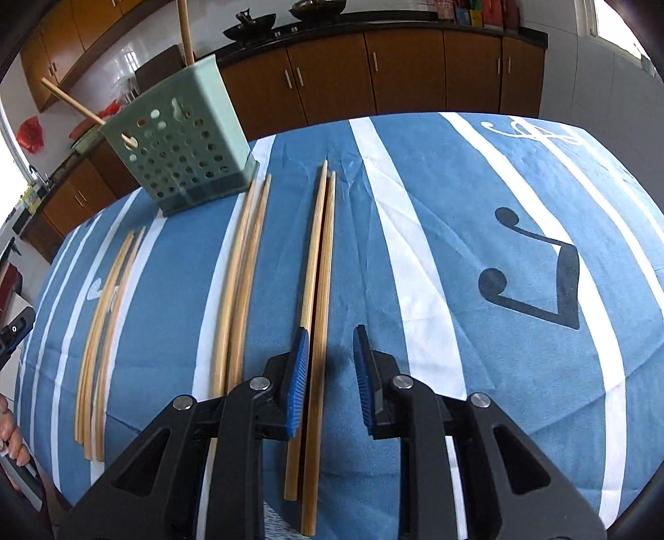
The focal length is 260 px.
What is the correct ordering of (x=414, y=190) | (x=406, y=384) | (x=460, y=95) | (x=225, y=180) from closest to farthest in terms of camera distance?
1. (x=406, y=384)
2. (x=414, y=190)
3. (x=225, y=180)
4. (x=460, y=95)

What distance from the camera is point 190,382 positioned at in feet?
0.45

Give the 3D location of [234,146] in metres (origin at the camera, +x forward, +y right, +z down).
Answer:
(0.216, -0.094, -0.120)

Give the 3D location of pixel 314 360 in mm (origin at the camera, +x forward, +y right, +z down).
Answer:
(134, -10, 50)

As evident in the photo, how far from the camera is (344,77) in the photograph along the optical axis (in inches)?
40.44

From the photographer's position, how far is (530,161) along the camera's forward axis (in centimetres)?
20.8

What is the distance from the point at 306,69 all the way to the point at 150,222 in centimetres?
117.5

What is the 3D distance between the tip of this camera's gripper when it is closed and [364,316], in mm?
26

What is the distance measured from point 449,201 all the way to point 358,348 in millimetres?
148

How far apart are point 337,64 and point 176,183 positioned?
1194mm

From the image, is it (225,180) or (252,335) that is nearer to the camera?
(252,335)

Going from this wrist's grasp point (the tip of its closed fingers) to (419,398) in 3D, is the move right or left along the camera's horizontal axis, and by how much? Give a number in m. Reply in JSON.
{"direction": "right", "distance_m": 0.026}

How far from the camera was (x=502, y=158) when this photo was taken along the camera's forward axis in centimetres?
21.6

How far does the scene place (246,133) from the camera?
124.0 cm

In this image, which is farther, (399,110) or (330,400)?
(399,110)

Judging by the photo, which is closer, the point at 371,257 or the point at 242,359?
the point at 242,359

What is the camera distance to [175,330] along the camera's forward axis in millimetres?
165

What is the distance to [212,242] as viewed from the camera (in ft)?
0.70

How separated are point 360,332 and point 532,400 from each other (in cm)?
10.7

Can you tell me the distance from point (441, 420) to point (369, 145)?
0.27 m

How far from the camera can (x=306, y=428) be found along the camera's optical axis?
116 mm

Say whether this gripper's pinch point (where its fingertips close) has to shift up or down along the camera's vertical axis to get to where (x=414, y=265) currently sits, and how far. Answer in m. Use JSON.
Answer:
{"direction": "up", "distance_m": 0.039}

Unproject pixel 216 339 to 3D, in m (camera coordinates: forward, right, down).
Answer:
(0.154, -0.076, 0.047)

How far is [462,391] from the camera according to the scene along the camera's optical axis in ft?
0.36

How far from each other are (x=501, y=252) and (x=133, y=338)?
300 mm

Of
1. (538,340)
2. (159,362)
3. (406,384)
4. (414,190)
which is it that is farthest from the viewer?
(414,190)

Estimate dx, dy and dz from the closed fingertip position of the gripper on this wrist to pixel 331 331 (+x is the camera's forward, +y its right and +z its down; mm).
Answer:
(15, -1, -1)
